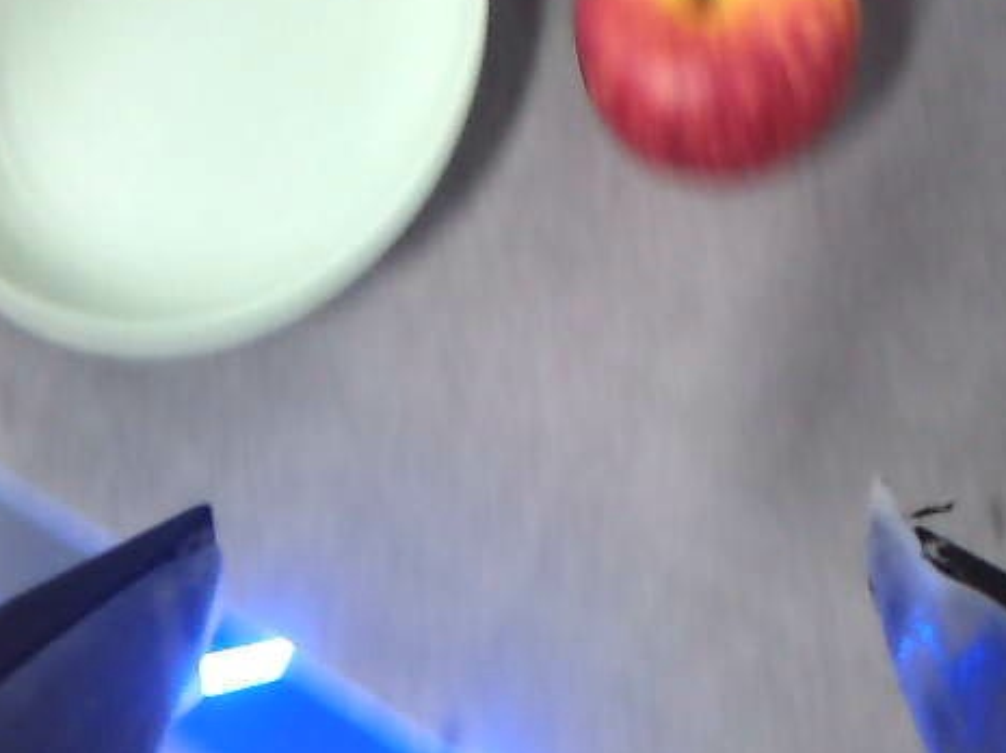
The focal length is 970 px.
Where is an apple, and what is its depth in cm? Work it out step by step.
Pixel: (719, 3)
Endpoints: (576, 14), (859, 14)
Apparent span = 859 - 576 = 283 px
True span: about 6.8 cm
Distance from the camera = focal length * true span / apparent span = 970 * 6.8 / 283 = 23.3 cm
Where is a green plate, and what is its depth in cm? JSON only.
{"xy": [180, 55], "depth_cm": 32.0}
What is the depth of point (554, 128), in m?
0.300
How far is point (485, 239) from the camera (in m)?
0.301
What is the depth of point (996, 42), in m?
0.278
